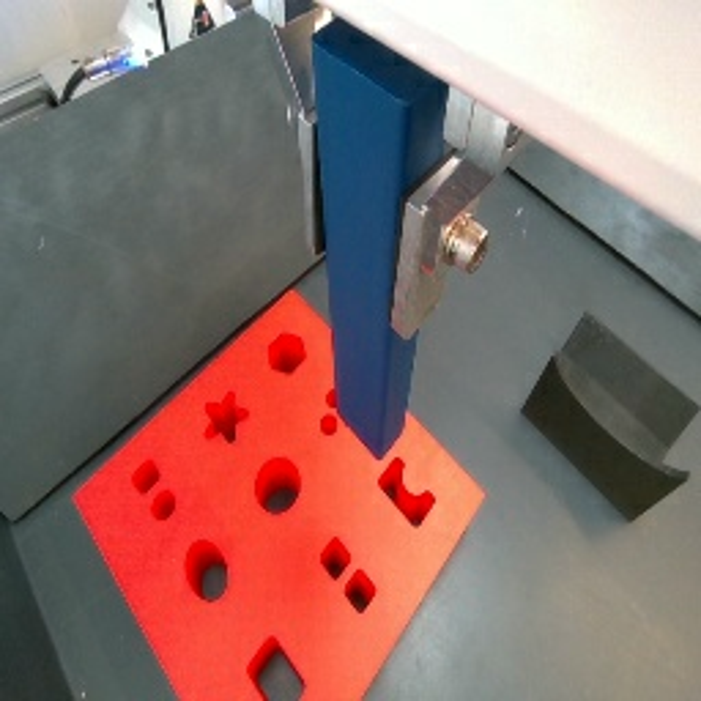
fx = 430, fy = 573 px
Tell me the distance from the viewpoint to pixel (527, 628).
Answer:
34.3 cm
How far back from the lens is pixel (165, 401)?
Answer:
42.4 cm
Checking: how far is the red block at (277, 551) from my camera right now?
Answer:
31.6 cm
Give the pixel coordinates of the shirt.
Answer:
not found
